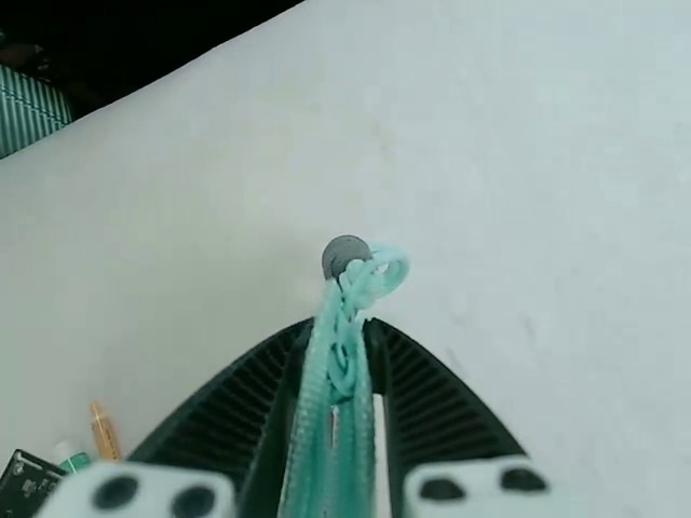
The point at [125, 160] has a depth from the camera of 37 cm.
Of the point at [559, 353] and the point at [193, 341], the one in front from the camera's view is the point at [559, 353].
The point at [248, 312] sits 33 cm from the camera.
